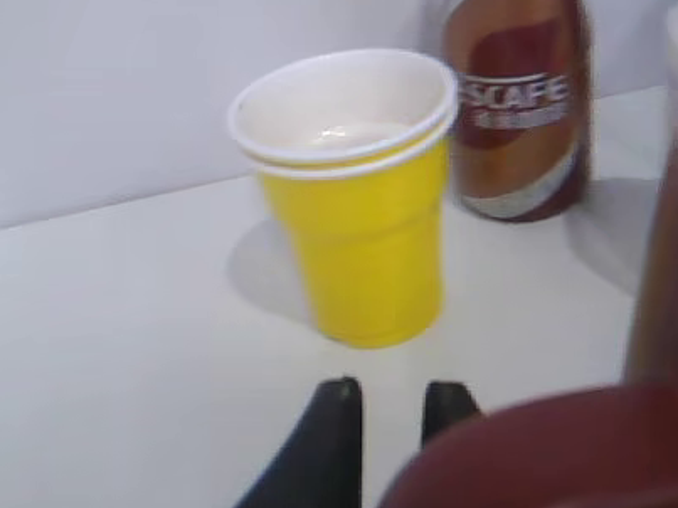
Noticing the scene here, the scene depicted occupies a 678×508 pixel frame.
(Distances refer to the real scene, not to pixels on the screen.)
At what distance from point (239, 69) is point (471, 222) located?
12.8cm

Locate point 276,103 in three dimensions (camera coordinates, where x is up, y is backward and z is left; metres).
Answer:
(0.051, -0.276, 0.021)

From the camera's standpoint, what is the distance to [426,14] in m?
0.370

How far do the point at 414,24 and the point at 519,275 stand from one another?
0.450 feet

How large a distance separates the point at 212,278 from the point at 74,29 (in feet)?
0.398

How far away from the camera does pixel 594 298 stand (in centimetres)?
28.3

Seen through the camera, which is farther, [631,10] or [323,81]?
[631,10]

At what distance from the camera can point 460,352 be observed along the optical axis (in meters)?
0.274

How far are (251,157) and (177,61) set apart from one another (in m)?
0.143

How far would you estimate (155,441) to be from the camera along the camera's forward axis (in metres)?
0.268

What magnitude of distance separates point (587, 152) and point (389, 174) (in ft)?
0.391

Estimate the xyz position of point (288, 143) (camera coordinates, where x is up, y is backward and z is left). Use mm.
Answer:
(37, -277, 17)

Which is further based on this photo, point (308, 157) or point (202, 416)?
point (202, 416)

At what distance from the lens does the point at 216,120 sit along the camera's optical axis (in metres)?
0.383

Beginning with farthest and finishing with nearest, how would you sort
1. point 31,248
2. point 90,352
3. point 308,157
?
point 31,248 → point 90,352 → point 308,157

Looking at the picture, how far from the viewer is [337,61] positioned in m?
0.282

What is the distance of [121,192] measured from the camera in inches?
15.63

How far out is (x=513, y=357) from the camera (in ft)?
0.878

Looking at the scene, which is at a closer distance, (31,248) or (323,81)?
(323,81)

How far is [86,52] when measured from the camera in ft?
1.170

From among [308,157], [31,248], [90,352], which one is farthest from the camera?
[31,248]

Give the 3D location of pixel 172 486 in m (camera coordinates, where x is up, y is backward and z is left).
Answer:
(-0.069, -0.252, 0.049)

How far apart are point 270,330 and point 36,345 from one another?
91 millimetres
